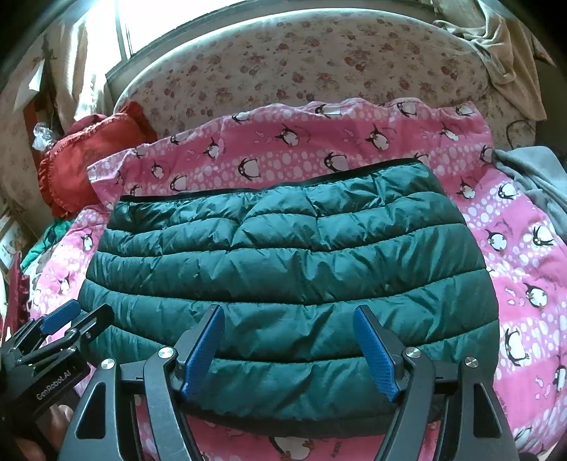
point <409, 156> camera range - 14.6 in
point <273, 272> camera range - 6.1 in
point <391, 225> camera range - 6.5 in
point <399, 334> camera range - 4.8 in
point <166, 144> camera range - 17.8 in
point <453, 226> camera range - 5.8 in
